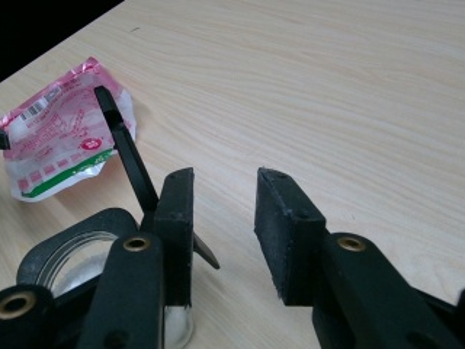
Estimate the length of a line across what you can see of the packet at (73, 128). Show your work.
Real size: about 15.1 cm
Opposite edges: (8, 174), (126, 92)
Apparent size = sqrt((126 - 8)^2 + (174 - 92)^2) = 144 px
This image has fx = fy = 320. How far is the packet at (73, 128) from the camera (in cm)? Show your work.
Distance = focal length * real size / apparent size = 320 * 15.1 / 144 = 33.6 cm
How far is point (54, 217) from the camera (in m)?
0.305
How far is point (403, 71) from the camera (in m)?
0.318
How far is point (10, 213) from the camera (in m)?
0.321
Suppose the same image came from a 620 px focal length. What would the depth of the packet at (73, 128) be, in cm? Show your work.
Distance = focal length * real size / apparent size = 620 * 15.1 / 144 = 65.0 cm
